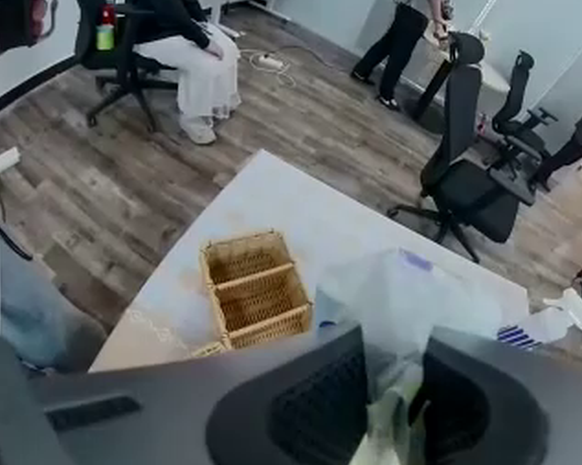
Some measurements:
Determine whether pixel (324, 144) is positioned at a distance of less than 0.81 meters from the camera. (Y/N) -> N
Can you tell how far pixel (380, 92) is from the camera, in metres? Reply in plain English. -> I'd estimate 2.37 meters.
What distance separates pixel (412, 155) from the camera, in metres? Reply in plain English. -> The depth is 2.09 meters.
How much distance separates the camera from pixel (331, 85), in metres? Reply in plain English. -> I'd say 2.36 meters.
At what distance from the camera does pixel (557, 337) appear, in metres? Reply in plain English. -> The camera is 0.34 meters from pixel (557, 337).
Does pixel (239, 15) sit beyond the 5.2 meters mark from the camera? (Y/N) -> N
I want to know how far pixel (186, 258) is from the camera. (Unit: metres) Reply in plain English. -> I'd say 0.50 meters.
distance from pixel (239, 15) to pixel (331, 85), in metres? Reply in plain English. -> Estimated: 1.51 meters.
